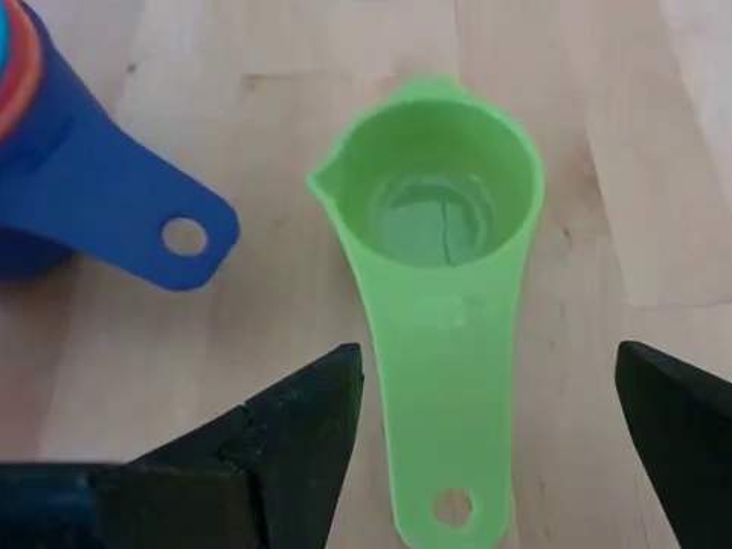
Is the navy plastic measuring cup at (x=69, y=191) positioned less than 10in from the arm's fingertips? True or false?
True
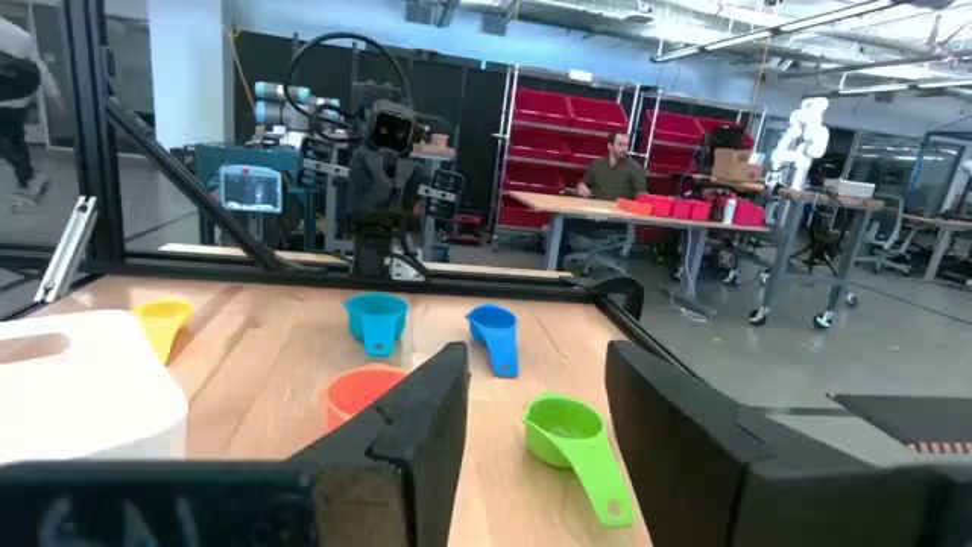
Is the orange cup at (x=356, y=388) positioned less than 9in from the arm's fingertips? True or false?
False
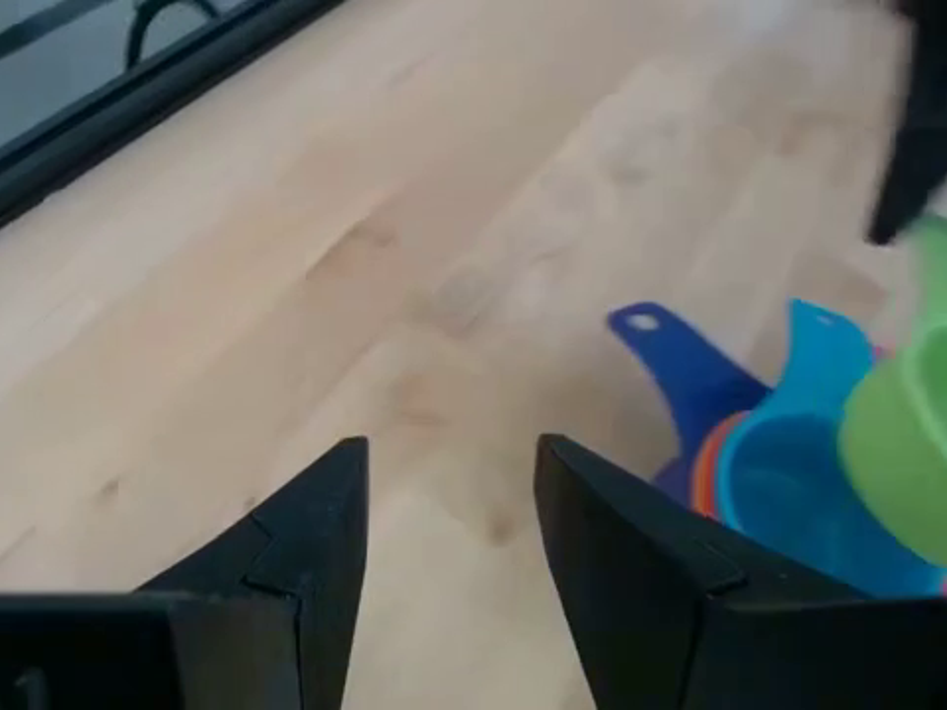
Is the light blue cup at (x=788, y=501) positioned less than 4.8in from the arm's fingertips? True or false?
False
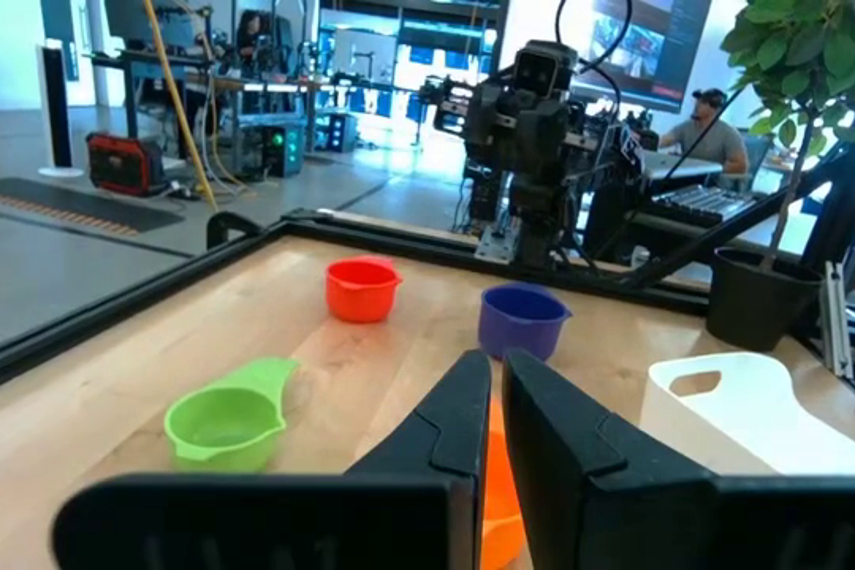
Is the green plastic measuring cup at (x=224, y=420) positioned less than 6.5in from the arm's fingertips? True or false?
False
